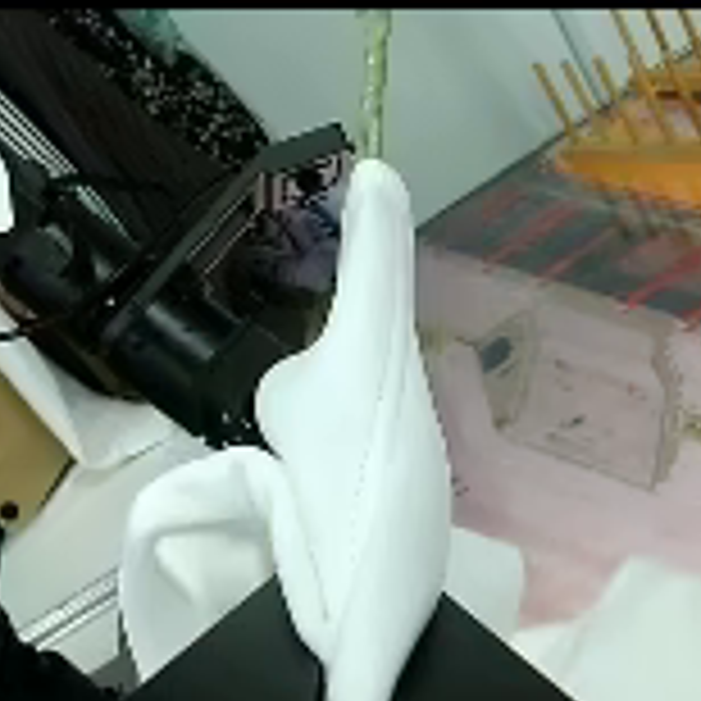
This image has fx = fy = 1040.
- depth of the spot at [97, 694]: 686 millimeters
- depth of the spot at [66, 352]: 1204 millimeters
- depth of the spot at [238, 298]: 1086 millimeters
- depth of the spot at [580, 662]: 548 millimeters
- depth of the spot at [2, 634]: 643 millimeters
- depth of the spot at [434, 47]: 1152 millimeters
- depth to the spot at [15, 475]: 1125 millimeters
